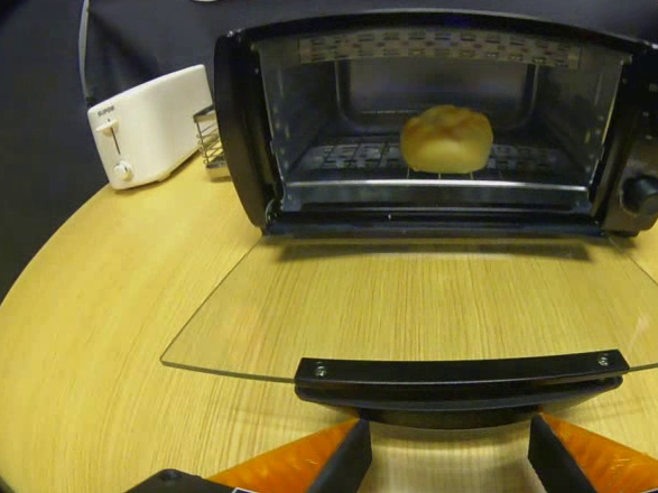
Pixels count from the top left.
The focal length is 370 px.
[INFO] depth at the surface at (643, 272): 20 cm
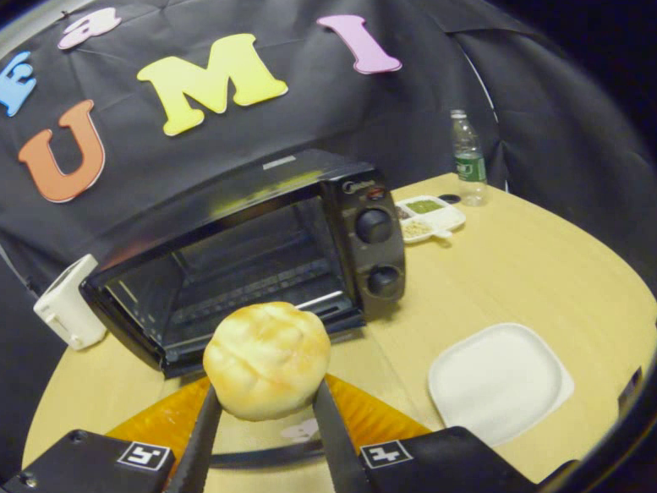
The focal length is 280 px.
[INFO] depth at the surface at (364, 330): 32 cm
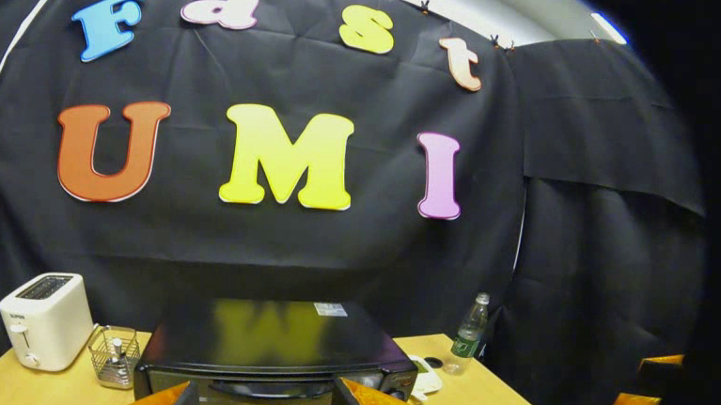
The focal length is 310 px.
[INFO] depth at the surface at (425, 158): 92 cm
